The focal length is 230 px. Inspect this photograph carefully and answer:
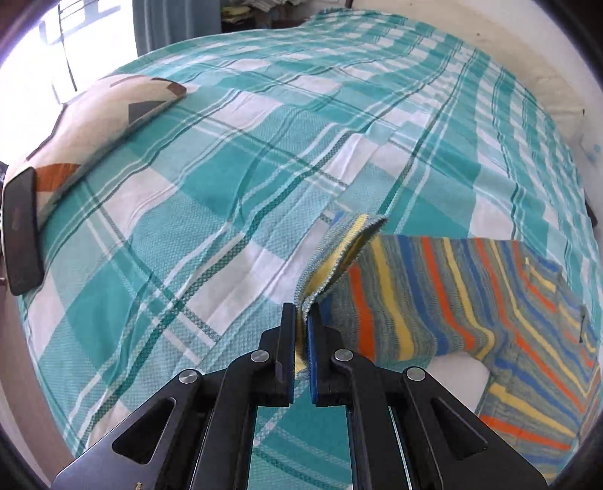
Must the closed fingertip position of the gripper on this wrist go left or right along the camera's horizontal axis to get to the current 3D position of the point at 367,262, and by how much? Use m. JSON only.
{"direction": "right", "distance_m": 0.053}

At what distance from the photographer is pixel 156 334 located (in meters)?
0.136

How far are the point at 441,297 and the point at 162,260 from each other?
228mm

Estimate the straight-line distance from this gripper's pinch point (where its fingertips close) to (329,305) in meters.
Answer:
0.027

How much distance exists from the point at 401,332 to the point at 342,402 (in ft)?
0.329

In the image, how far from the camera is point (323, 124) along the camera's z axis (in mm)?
239

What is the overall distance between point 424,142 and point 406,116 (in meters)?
0.081

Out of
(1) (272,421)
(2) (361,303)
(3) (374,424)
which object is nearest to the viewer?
(3) (374,424)

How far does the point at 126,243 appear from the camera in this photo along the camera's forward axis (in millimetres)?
170

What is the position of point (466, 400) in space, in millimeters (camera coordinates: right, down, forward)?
(138, 124, 122)

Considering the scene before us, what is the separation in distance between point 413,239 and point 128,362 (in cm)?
25.3

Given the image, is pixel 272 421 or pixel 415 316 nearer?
pixel 272 421

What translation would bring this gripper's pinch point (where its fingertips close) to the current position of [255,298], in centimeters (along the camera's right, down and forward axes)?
(-2.9, 0.0, 2.7)

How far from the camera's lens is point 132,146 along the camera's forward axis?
9.38 inches

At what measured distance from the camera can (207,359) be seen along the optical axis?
5.28 inches

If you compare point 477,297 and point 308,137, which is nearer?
point 477,297

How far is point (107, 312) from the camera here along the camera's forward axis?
138mm

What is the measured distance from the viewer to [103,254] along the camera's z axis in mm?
162

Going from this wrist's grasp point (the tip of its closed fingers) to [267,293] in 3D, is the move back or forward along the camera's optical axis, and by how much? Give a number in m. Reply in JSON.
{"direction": "forward", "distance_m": 0.030}

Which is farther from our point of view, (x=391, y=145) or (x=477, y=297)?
(x=391, y=145)

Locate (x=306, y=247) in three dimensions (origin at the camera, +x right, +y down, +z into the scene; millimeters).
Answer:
(6, -2, 177)

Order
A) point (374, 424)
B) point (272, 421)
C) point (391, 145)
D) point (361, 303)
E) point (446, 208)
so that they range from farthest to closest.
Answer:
point (391, 145)
point (446, 208)
point (361, 303)
point (272, 421)
point (374, 424)

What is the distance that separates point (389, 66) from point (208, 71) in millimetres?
536

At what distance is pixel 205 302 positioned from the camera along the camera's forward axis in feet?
0.500

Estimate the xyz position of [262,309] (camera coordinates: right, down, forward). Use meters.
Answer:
(-0.025, 0.041, 0.155)

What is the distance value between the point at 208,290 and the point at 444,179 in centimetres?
27.0

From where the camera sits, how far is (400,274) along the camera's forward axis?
16.9 centimetres
